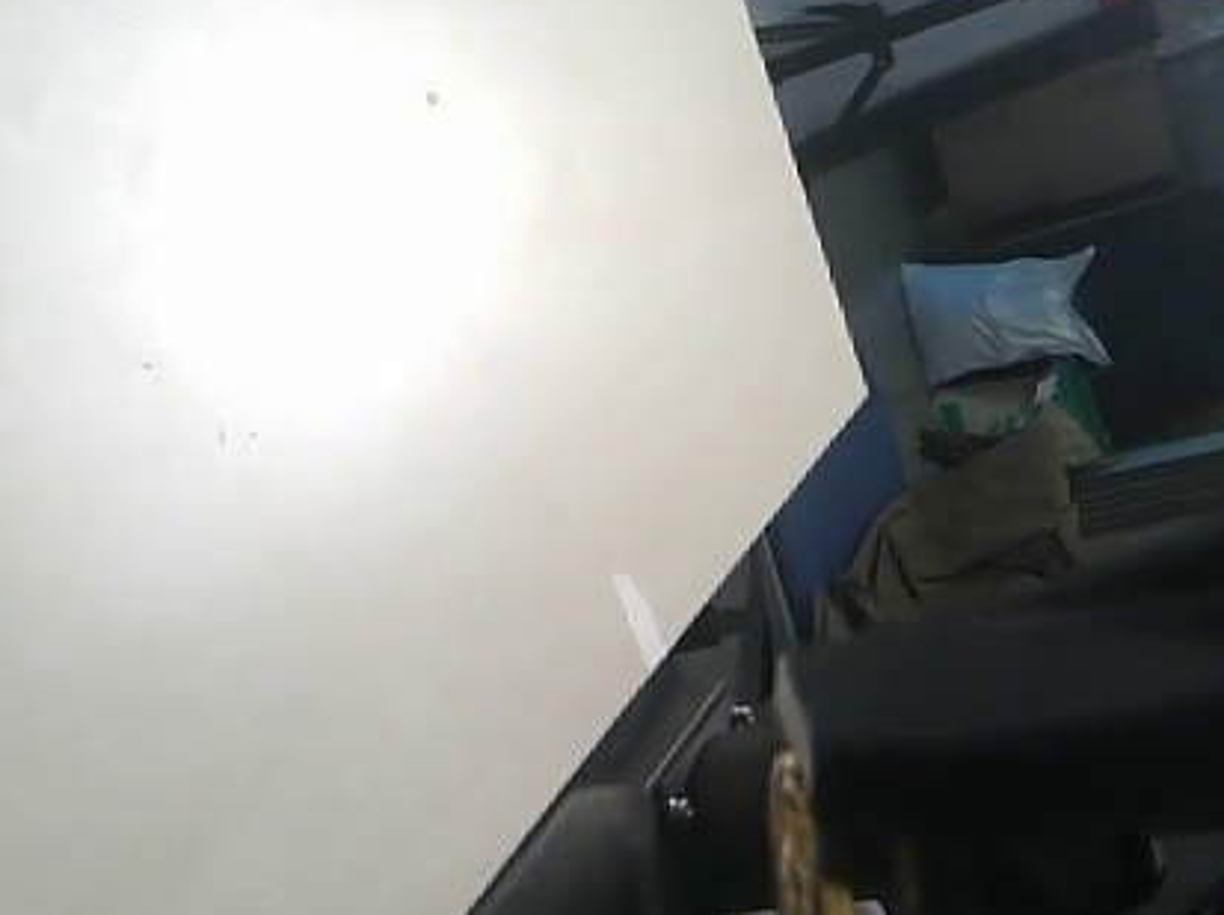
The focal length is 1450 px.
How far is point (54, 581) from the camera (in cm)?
31.9
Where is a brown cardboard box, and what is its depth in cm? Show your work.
Position in the image: (1089, 131)
Endpoints: (943, 168), (1162, 113)
Apparent span = sqrt((1162 - 943)^2 + (168 - 113)^2) = 226 px
True span: about 51.4 cm
Distance = focal length * true span / apparent span = 1450 * 51.4 / 226 = 329.8 cm
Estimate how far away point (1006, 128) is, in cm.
346.6
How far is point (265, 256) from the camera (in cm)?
40.6
